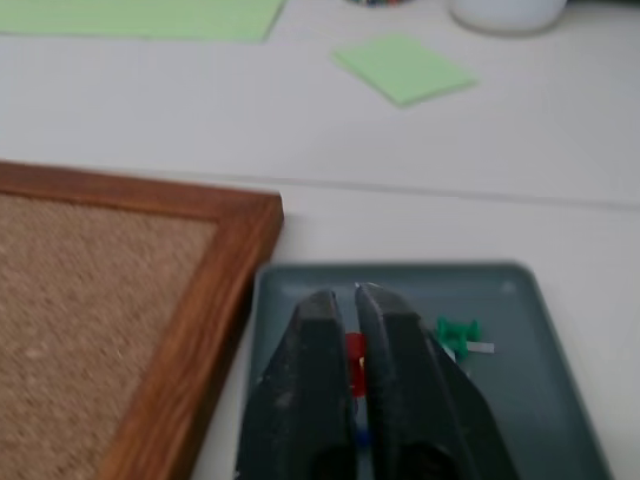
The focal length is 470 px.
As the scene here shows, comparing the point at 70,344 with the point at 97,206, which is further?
the point at 97,206

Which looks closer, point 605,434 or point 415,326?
point 415,326

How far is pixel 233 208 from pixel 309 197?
0.042m

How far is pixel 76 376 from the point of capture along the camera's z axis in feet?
0.435

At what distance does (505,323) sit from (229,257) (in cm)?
9.7

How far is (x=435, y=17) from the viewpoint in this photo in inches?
14.04

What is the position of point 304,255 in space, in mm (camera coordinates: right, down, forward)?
(-6, 6, 184)

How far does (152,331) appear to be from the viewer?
0.143 m

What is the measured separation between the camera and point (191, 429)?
122 mm

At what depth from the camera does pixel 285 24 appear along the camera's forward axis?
0.349 metres

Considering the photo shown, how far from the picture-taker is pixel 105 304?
150mm

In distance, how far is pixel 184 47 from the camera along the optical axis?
320 millimetres

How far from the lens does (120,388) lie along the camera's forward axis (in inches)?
5.13

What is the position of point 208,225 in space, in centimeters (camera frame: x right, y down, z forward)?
(-4.3, -0.5, 17.7)

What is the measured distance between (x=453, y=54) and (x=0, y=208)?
276 millimetres

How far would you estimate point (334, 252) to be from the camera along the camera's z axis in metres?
0.186

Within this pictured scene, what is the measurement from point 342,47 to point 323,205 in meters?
0.163

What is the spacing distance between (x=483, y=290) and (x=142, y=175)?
159 mm

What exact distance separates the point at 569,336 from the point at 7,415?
0.177 m

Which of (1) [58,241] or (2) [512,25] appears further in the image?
(2) [512,25]

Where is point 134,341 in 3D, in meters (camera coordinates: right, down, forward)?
(-0.058, 0.032, 0.141)

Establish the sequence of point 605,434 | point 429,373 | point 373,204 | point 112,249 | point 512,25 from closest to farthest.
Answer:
point 429,373 → point 605,434 → point 112,249 → point 373,204 → point 512,25

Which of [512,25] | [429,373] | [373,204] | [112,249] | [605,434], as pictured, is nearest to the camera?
[429,373]
